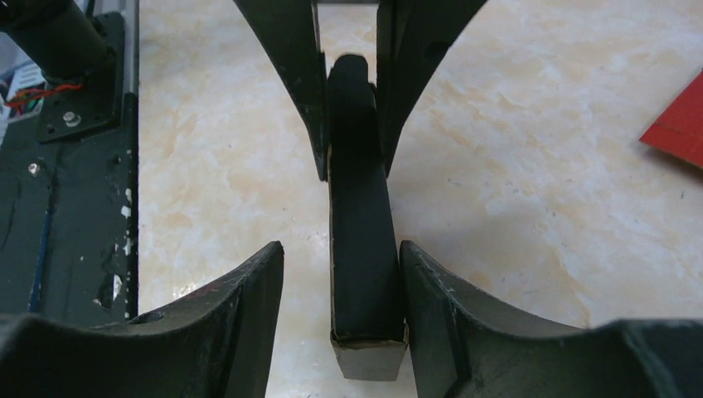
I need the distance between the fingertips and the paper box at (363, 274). Approximately 2.7 centimetres
